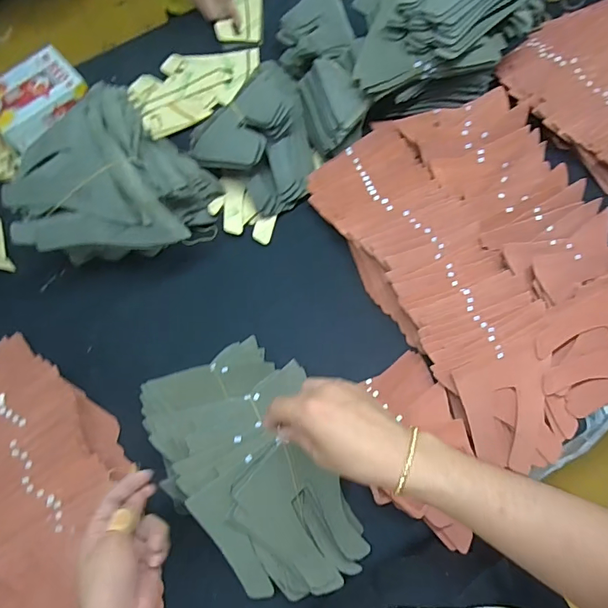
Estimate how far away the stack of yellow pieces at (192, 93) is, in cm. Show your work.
Edges: (136, 109), (259, 48)
True size: about 24.9 cm
Size in pixels = sqrt((259 - 136)^2 + (109 - 48)^2) = 137 px
Focal length: about 440 px
Distance from the camera = focal length * true size / size in pixels = 440 * 24.9 / 137 = 80.0 cm
